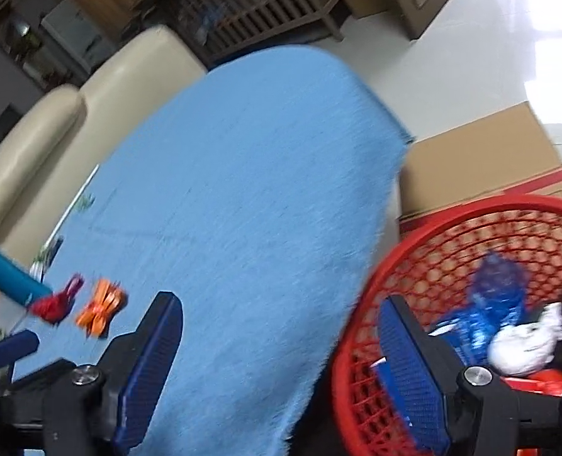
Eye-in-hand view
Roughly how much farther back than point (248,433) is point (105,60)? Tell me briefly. Point (105,60) is farther by 3819 mm.
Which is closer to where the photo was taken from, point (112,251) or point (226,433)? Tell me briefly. The closer one is point (226,433).
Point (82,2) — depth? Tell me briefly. The depth is 3568 mm.
